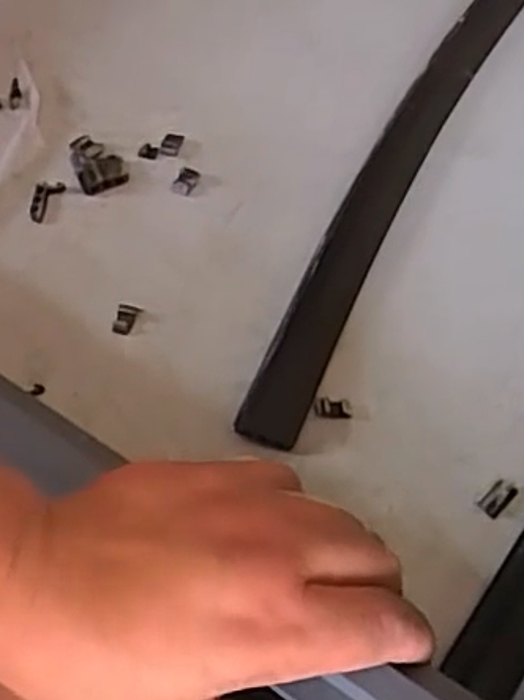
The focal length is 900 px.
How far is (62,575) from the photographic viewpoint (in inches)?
10.04

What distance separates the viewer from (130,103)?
57.0cm

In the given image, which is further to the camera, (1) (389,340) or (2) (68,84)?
(2) (68,84)

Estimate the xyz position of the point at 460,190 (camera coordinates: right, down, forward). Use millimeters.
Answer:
(114, -92, 528)

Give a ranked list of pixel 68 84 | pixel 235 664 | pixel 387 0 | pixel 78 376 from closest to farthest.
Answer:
pixel 235 664 → pixel 78 376 → pixel 68 84 → pixel 387 0

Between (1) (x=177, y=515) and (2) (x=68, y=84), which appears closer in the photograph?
(1) (x=177, y=515)

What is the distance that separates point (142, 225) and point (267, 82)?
14.9 cm

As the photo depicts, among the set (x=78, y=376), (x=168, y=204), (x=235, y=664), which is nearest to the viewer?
(x=235, y=664)

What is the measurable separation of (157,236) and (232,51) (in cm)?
17.8

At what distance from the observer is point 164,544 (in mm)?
266

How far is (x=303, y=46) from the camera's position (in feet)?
2.015

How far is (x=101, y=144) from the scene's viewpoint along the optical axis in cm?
54.2

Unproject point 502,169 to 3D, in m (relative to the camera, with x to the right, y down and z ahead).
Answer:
(0.142, -0.106, 0.542)

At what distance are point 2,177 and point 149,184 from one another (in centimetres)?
8.7

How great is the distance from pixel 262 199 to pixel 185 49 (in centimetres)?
14.9

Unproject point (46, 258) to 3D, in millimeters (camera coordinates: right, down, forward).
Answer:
(-118, -50, 487)

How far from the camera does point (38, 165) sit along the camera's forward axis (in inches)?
20.88

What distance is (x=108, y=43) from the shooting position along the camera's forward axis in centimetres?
58.7

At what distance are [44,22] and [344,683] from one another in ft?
1.645

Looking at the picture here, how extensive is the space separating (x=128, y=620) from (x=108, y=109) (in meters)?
0.396

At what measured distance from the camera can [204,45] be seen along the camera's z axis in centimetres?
60.3

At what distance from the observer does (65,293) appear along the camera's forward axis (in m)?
0.473

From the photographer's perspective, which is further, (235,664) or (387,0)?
(387,0)
